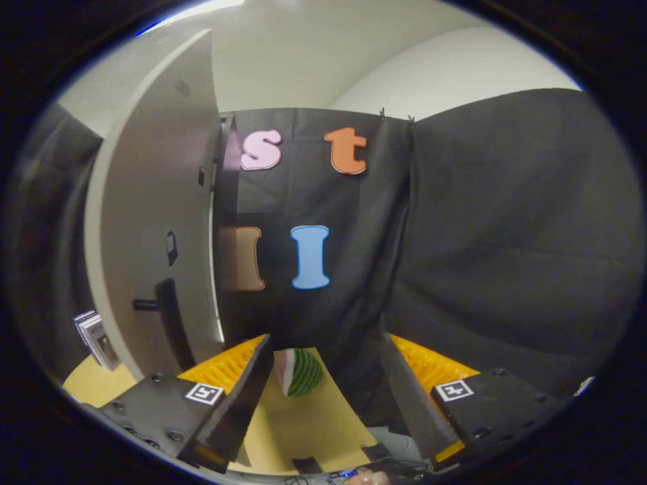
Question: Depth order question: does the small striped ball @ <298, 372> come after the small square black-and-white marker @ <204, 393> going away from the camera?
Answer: yep

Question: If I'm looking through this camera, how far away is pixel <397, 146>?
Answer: approx. 78.3 centimeters

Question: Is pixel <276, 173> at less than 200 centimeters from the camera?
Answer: yep

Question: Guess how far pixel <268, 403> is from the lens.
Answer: approx. 50.0 centimeters

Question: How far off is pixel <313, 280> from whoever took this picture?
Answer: approx. 88.0 centimeters

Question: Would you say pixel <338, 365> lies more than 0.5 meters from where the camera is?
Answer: yep

